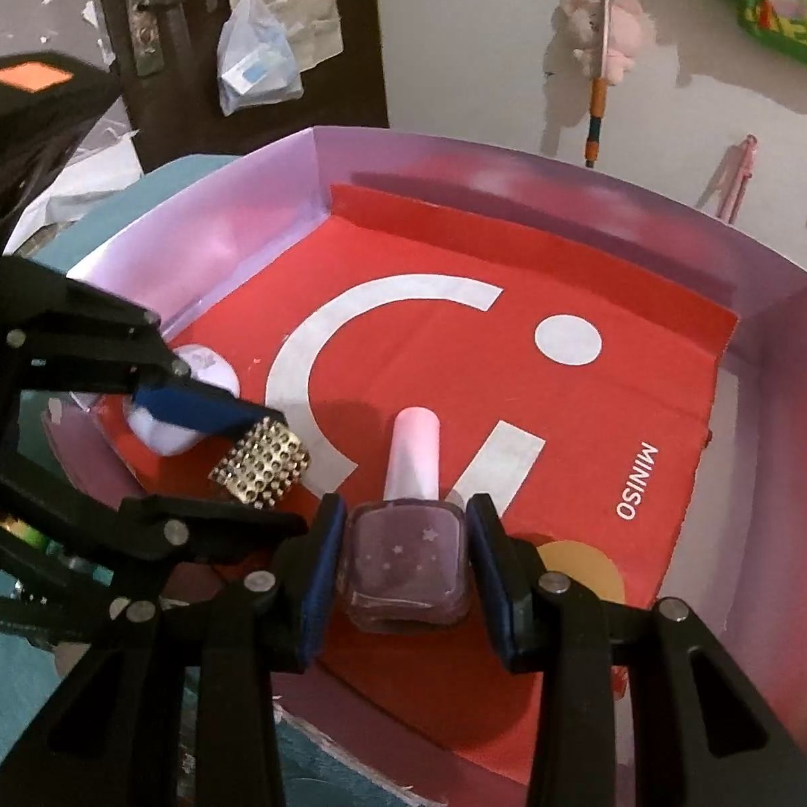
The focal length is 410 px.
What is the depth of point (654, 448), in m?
0.14
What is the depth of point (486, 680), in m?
0.10
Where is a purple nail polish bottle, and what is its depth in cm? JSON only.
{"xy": [404, 563], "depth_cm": 10.1}
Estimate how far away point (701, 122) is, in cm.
60.1
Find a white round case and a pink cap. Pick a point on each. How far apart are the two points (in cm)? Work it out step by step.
White round case: pixel (181, 435), depth: about 14.4 cm
Pink cap: pixel (414, 453), depth: about 13.1 cm
Gap in the image plane: about 9.1 cm
Depth gap = 14.4 - 13.1 = 1.3 cm
Total distance = sqrt(gap in the image plane^2 + depth gap^2) = sqrt(9.1^2 + 1.3^2) = 9.2 cm
